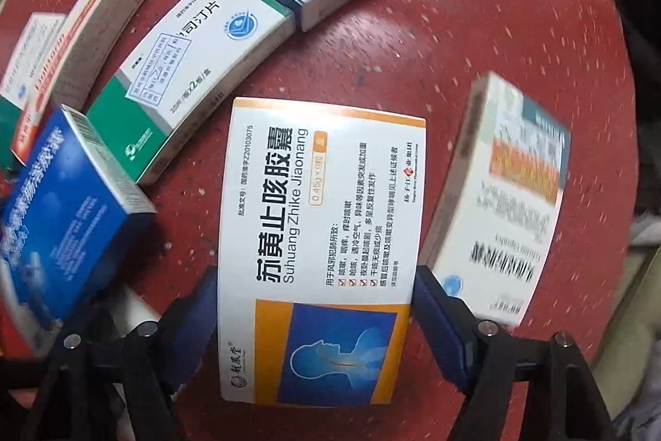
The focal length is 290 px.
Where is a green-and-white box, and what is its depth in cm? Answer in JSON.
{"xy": [197, 65], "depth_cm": 13.1}
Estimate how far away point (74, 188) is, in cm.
10.5
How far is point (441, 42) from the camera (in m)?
0.149
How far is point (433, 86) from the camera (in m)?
0.150
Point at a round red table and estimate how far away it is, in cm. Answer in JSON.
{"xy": [483, 32], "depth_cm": 14.9}
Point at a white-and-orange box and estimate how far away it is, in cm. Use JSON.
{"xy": [323, 252], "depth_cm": 9.9}
